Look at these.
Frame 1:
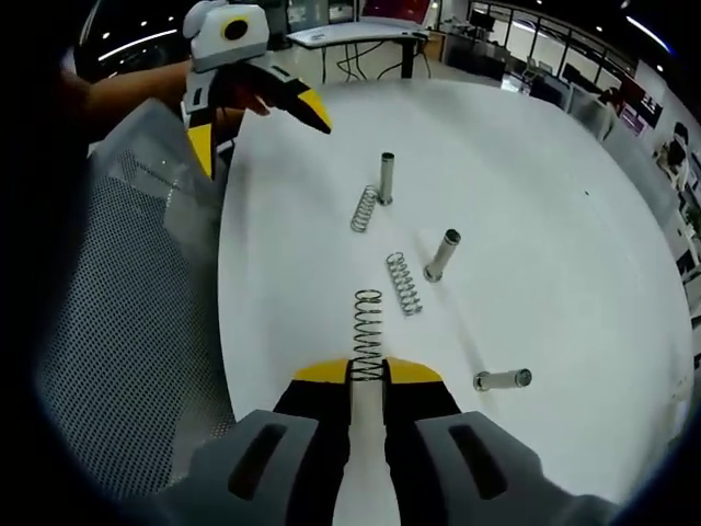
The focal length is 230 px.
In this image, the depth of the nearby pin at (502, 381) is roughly 112 millimeters.
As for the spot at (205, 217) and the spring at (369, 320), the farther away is the spot at (205, 217).
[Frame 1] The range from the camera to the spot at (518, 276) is 188 millimeters.
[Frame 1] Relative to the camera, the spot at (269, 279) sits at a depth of 194 millimeters.
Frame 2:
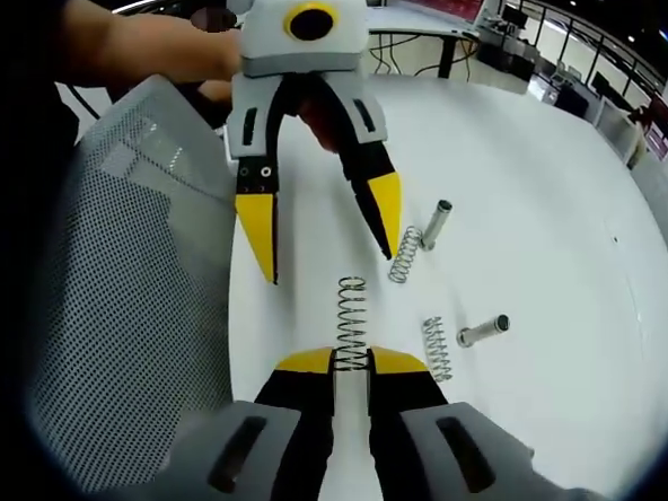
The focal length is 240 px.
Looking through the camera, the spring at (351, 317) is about 181 millimeters away.
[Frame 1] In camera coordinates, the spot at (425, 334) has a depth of 167 millimeters.
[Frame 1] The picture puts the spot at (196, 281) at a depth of 199 millimeters.
